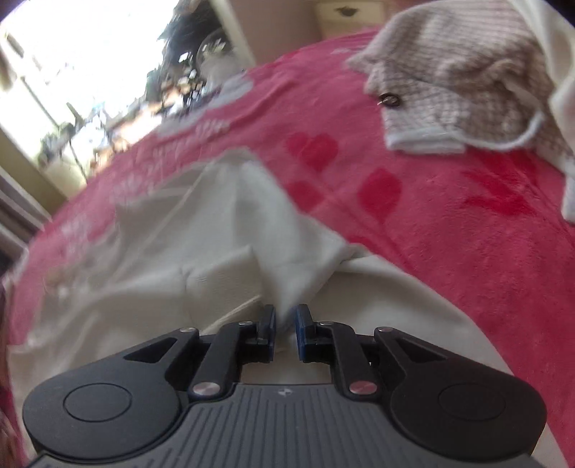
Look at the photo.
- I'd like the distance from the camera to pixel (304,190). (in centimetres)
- 24.5 centimetres
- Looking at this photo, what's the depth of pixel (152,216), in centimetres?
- 27.6 centimetres
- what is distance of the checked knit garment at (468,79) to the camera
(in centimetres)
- 20.6 centimetres
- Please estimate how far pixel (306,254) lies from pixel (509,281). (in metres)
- 0.150 metres
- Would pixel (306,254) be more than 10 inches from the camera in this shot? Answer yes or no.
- no
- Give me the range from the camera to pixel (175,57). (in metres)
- 1.349 metres
